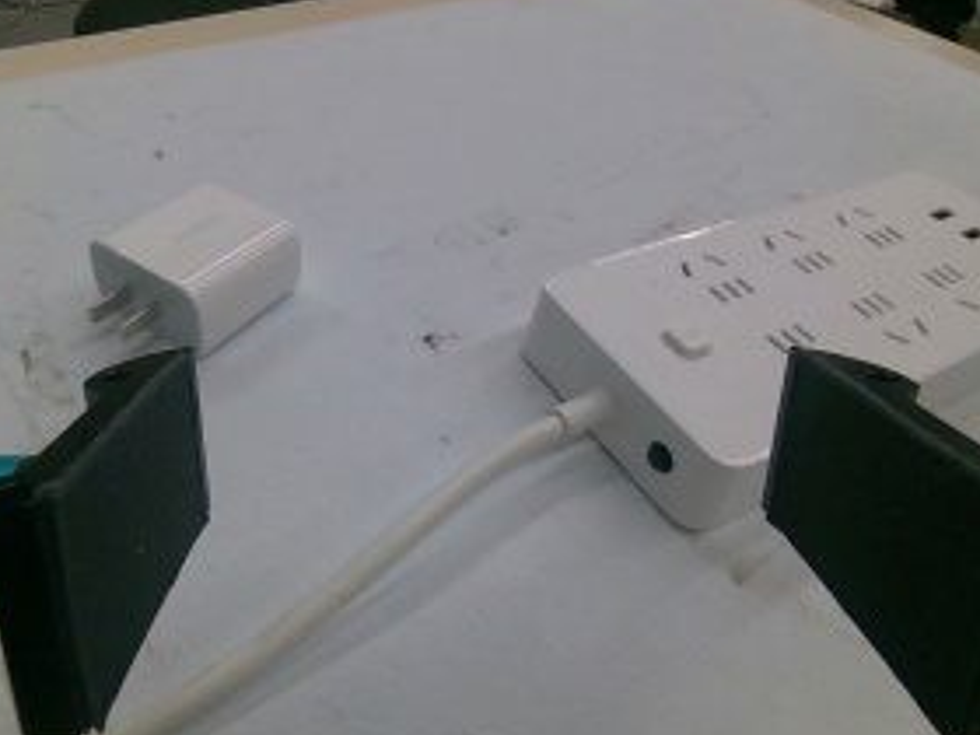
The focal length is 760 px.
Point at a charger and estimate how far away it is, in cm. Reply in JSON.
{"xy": [197, 267], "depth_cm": 23.2}
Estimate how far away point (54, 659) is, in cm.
6.9
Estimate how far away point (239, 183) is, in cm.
31.3
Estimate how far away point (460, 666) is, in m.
0.174
